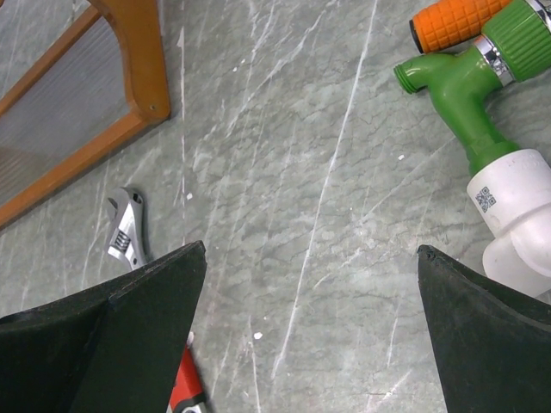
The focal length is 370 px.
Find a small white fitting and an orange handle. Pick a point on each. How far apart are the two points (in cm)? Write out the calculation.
Small white fitting: at (517, 193), depth ~ 16.5 cm
Orange handle: at (448, 21), depth ~ 21.2 cm
Gap across the image ~ 10.0 cm
Depth gap = 21.2 - 16.5 = 4.7 cm
Total distance = sqrt(gap across the image**2 + depth gap**2) = sqrt(10.0**2 + 4.7**2) = 11.0 cm
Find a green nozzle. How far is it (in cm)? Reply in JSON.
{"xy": [520, 46], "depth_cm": 18.3}
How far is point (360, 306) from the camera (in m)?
0.248
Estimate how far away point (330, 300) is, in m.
0.260
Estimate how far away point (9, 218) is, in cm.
49.9
